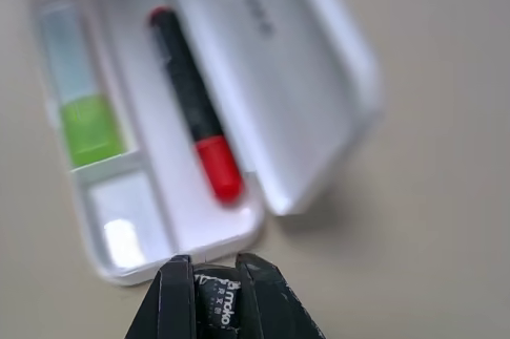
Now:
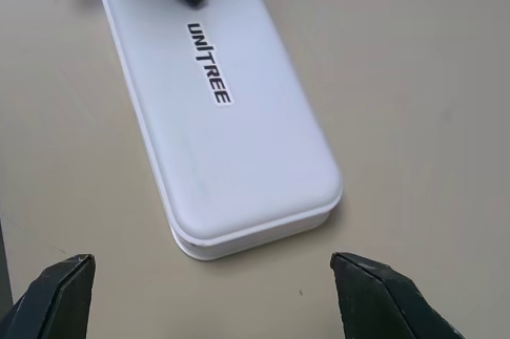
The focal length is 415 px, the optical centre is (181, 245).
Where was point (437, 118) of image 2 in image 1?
[376, 141]
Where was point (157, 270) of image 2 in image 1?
[79, 296]
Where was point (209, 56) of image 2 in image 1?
moved
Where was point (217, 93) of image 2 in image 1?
moved
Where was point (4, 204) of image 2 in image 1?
out of view
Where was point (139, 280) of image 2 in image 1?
[60, 307]
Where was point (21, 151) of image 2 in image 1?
out of view
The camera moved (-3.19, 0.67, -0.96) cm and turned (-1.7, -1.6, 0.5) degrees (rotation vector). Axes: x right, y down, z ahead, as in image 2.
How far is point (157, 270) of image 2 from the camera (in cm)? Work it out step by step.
Match in image 1: (79, 296)
Lens distortion: small
Corrected for the turn = (79, 296) rotated by (1.7, 1.6, -0.5) degrees = (92, 284)
Shift in x = 92 - 157 = -65 px
Pixels from centre = 92 - 181 = -89 px
Depth = (focal length × move right - pixels from centre × move ahead) / shift = (415 × (-3.19) - (-89) × (-0.96)) / (-65) = (-1323.85 - 85.44) / (-65) = -1409.29 / (-65) = 21.7 cm
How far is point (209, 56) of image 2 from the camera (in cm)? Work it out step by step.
Match in image 1: it moved, so can't triangulate
Depth ≈ 22.3 cm
